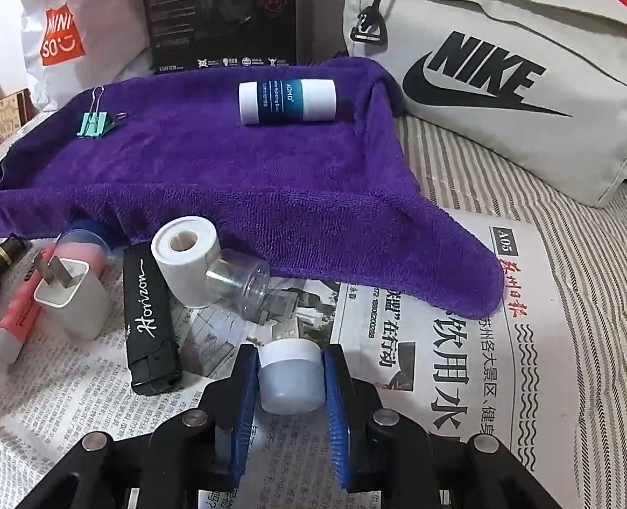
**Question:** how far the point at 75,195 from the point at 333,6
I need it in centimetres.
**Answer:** 40.9

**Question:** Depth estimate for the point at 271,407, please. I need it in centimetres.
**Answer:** 10.3

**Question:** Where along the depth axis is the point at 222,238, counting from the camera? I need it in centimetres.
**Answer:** 14.7

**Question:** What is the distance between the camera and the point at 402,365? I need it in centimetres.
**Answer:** 12.4

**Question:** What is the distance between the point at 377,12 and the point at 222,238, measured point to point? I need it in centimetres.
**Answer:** 25.0

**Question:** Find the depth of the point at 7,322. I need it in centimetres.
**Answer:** 10.8

